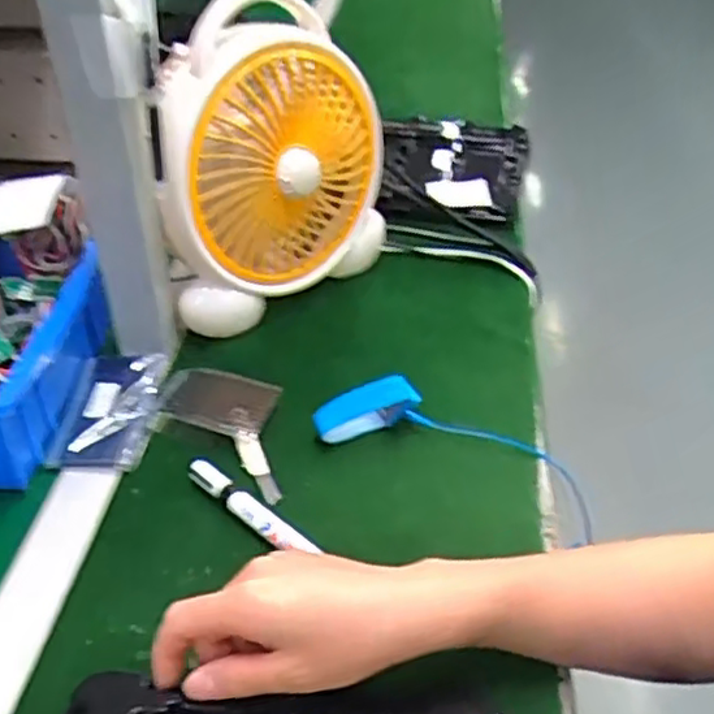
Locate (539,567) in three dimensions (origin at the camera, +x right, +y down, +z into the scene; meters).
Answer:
(0.101, 0.117, 0.438)

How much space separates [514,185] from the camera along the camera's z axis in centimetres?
88.2

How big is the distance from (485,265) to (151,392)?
347mm

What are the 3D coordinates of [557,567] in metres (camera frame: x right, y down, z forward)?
(0.111, 0.117, 0.438)

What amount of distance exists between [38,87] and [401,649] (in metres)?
0.513

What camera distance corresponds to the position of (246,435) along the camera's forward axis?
0.573 m

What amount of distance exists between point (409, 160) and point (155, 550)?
1.834 ft

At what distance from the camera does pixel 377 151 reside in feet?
2.337

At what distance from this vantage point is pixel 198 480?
0.541 metres

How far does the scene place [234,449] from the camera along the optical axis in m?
0.565

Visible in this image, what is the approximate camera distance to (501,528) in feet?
1.707

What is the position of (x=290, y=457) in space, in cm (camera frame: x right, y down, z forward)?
(-4.7, 7.2, 56.9)

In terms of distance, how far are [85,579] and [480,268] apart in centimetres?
46.2

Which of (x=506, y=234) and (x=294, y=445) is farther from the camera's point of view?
(x=506, y=234)

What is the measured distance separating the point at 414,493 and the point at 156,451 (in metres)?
0.184

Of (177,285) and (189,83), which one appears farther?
(177,285)

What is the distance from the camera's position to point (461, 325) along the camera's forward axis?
0.696 m

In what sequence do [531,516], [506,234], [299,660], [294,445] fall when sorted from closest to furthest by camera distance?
[299,660]
[531,516]
[294,445]
[506,234]

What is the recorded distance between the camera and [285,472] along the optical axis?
1.828ft

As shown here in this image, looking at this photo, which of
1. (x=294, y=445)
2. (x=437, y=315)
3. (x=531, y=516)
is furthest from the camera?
(x=437, y=315)

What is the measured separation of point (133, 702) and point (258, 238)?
1.308ft

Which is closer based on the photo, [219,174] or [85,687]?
[85,687]

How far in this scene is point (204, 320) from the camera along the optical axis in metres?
0.673
